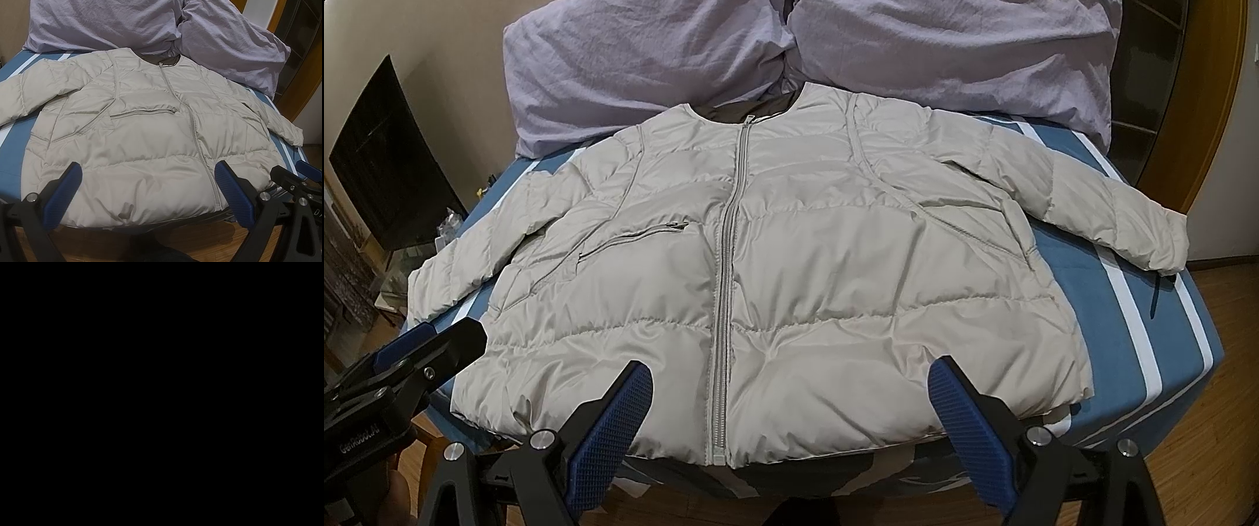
<question>Give an estimate of the distance between the pale beige puffer jacket located at column 139, row 131 and point column 176, row 107. I need it in centimeters.</question>
<answer>10.3</answer>
<question>Give an estimate of the distance between point column 163, row 54 and point column 78, row 108. I need it in centimeters.</question>
<answer>43.5</answer>
<question>Give an estimate of the distance between point column 47, row 29 and point column 84, row 202. I need it in centimeters.</question>
<answer>60.8</answer>
<question>Give an estimate of the distance between point column 218, row 35 and point column 248, row 198. I need it in centimeters.</question>
<answer>60.3</answer>
<question>What's the distance from my viewpoint to point column 47, row 29, in centimeters?</question>
<answer>39.1</answer>
<question>Point column 78, row 108 and point column 176, row 107: how much farther off is the second one, in centimeters?</question>
<answer>4.6</answer>
